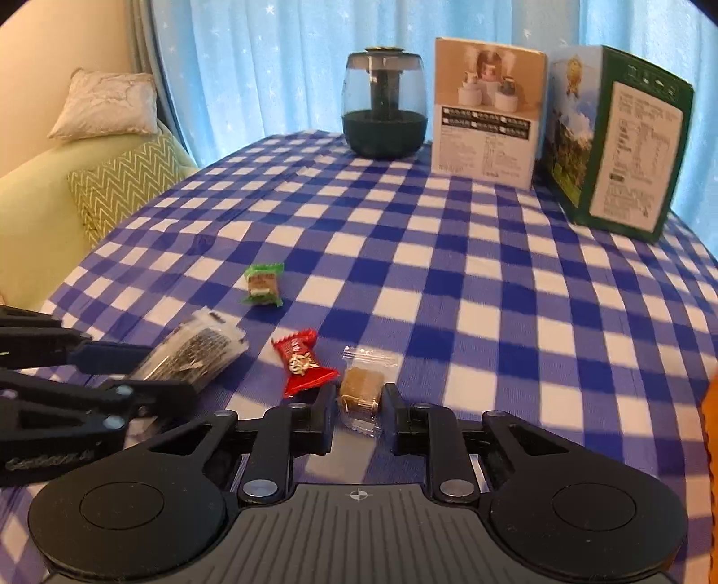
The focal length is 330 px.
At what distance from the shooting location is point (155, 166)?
3.003 feet

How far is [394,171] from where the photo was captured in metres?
0.41

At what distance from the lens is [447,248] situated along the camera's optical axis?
26.9 cm

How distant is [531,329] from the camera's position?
0.20m

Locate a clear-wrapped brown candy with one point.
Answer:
(361, 389)

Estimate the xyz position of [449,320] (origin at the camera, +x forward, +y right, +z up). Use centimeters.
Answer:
(21.2, 5.9, -0.7)

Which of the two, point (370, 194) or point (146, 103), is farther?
point (146, 103)

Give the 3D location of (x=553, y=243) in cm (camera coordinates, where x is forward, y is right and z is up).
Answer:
(27.4, 18.5, 6.3)

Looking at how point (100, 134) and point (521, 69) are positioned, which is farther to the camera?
point (100, 134)

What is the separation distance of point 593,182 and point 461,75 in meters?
0.19

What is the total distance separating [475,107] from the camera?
0.33 m

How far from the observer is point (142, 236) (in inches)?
12.78

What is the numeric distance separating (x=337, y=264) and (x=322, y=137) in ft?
1.37

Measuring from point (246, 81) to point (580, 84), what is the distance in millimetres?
967

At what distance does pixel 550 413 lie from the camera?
15.8 centimetres

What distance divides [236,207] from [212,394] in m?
0.24

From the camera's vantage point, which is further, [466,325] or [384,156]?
[384,156]

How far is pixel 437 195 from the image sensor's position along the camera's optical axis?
1.145 ft
